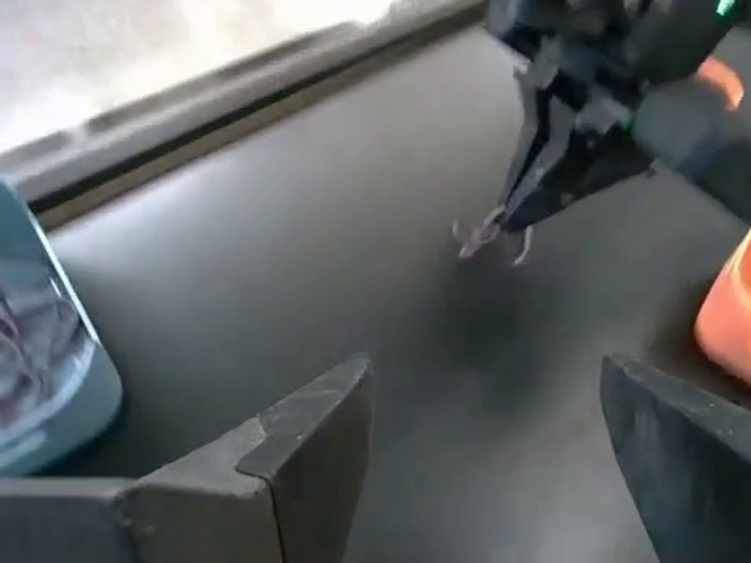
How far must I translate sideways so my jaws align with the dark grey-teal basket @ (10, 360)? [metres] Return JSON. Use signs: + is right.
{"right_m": -0.232}

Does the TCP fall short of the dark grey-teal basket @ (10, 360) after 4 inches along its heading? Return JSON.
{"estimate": true}

